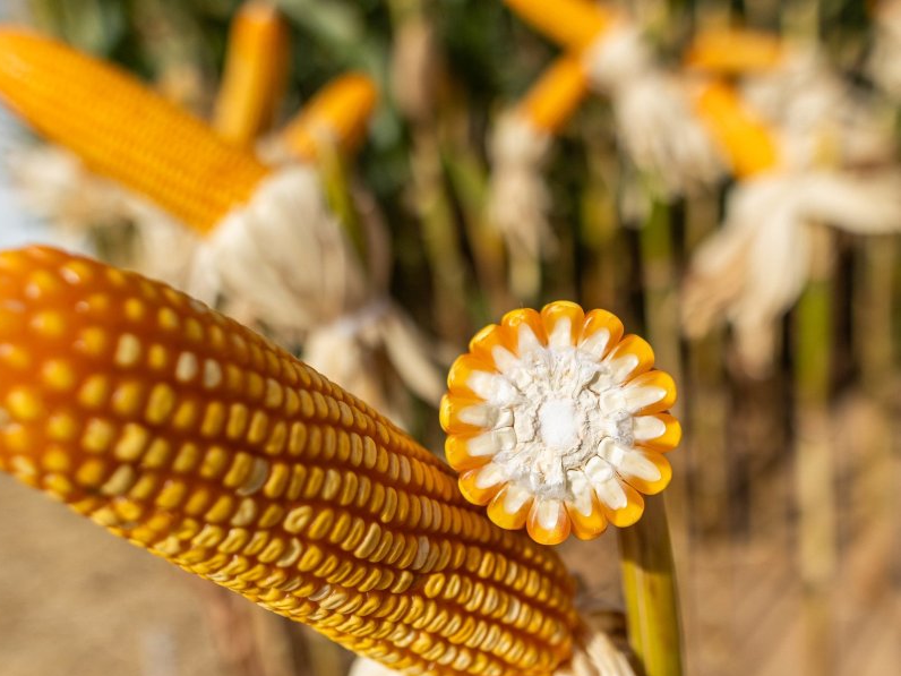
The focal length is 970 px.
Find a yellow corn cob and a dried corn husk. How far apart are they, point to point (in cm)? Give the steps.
Yellow corn cob: at (120, 126), depth ≈ 42.7 cm
Dried corn husk: at (310, 290), depth ≈ 40.8 cm
Difference across the image ≈ 11.3 cm
Depth difference = 42.7 − 40.8 = 1.9 cm
Total distance = √(difference across the image² + depth difference²) = √(11.3² + 1.9²) = 11.5 cm
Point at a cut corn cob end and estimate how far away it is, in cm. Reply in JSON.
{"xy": [559, 421], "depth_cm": 20.6}
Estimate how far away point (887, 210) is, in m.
0.460
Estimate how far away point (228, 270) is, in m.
0.399
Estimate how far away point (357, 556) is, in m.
0.219
